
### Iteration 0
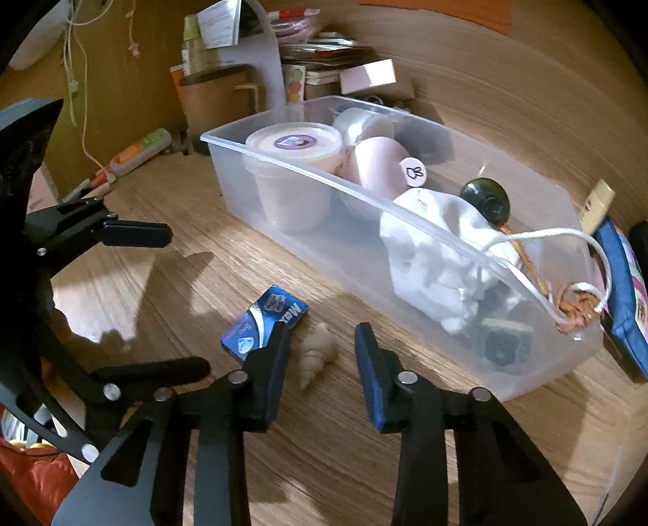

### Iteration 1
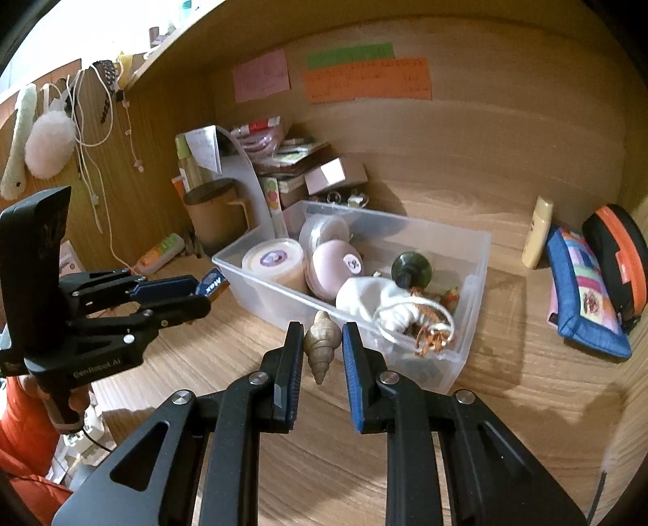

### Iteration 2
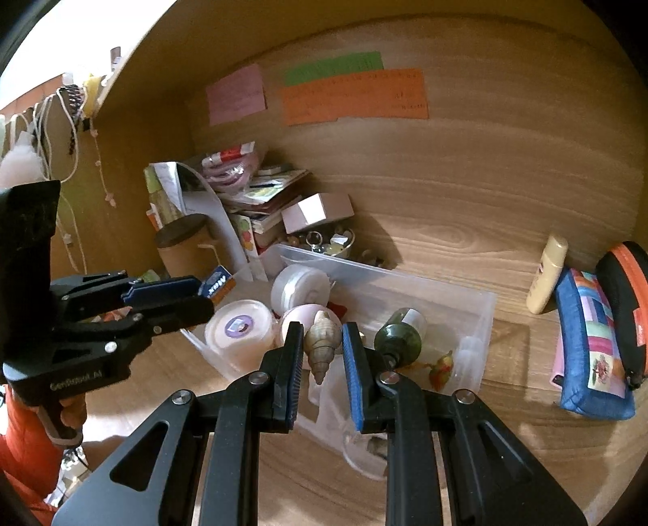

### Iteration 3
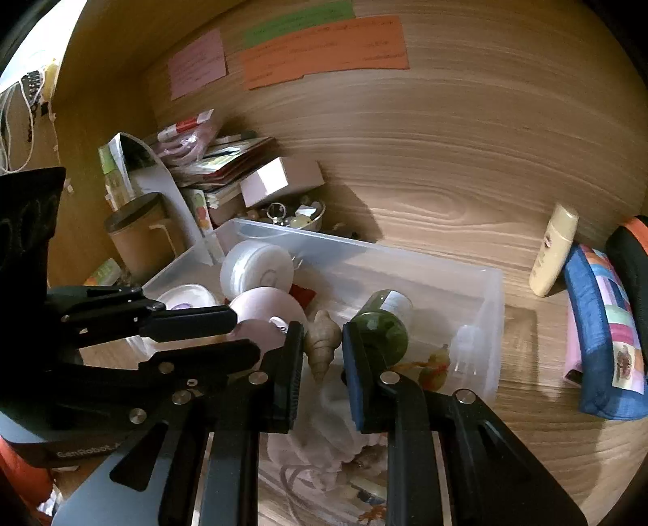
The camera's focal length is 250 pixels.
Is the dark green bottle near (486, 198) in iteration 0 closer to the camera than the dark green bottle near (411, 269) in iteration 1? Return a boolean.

true

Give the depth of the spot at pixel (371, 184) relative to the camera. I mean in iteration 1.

0.395 m

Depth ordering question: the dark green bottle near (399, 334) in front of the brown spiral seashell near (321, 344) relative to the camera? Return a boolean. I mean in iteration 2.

false

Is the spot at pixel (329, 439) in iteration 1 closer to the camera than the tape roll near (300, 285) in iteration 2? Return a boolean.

true

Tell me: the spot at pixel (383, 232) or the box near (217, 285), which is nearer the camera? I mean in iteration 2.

the box near (217, 285)

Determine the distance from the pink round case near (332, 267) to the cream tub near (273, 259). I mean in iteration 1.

0.061 m

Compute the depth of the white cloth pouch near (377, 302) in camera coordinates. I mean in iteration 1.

0.201 m

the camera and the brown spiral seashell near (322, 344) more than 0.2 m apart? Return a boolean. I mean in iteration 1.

false

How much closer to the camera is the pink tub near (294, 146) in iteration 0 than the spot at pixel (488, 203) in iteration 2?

0.097 m

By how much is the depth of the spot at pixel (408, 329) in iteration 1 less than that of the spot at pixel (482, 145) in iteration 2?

0.030 m

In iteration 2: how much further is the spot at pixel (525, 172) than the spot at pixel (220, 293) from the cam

0.045 m

